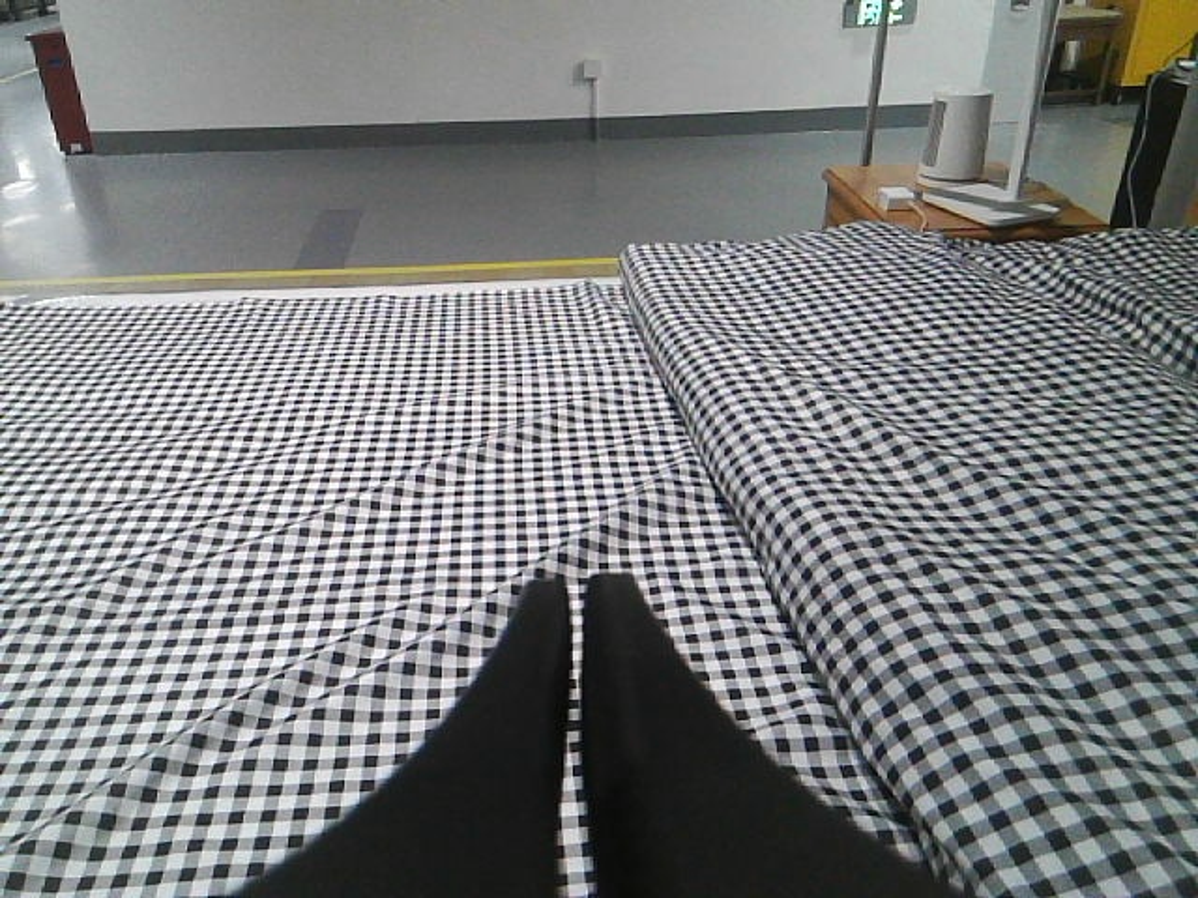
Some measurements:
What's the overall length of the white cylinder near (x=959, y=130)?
0.18 m
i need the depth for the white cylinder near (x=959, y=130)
1.90 m
